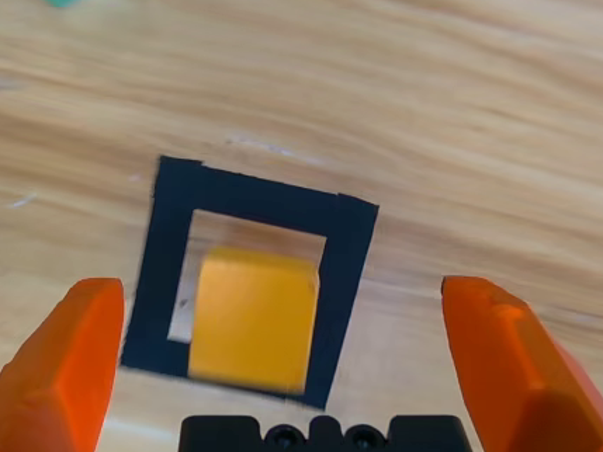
the spot at (x=430, y=317) depth estimate (mm) = 263
estimated 3D distance, the spot at (x=516, y=215) to the spot at (x=177, y=25) (mm) = 176
depth at the spot at (x=198, y=184) (mm) = 253
depth at the spot at (x=110, y=105) (mm) = 248
the spot at (x=568, y=18) camera distance (mm) = 256
the spot at (x=110, y=105) distance from the spot at (x=430, y=317) (mm) = 178
